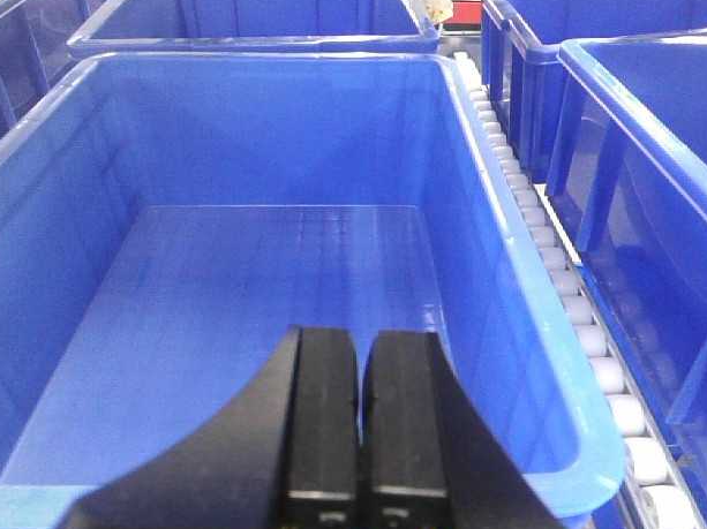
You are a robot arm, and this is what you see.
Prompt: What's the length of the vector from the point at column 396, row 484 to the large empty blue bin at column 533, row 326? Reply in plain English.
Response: About 17.6 centimetres, straight-line.

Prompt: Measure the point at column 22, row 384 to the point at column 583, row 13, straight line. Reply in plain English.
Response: 84.2 centimetres or so.

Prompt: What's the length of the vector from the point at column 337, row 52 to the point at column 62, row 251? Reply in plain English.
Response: Roughly 28.0 centimetres in a straight line.

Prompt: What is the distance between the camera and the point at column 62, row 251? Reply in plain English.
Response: Estimated at 42.0 centimetres.

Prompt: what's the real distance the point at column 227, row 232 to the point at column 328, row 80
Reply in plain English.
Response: I get 17.1 centimetres.

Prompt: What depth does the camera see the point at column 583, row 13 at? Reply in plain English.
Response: Maybe 83.0 centimetres.

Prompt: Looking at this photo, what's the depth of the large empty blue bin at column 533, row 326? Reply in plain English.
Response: Somewhere near 24.4 centimetres.

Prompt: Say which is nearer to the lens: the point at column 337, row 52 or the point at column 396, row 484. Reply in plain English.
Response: Looks like the point at column 396, row 484.

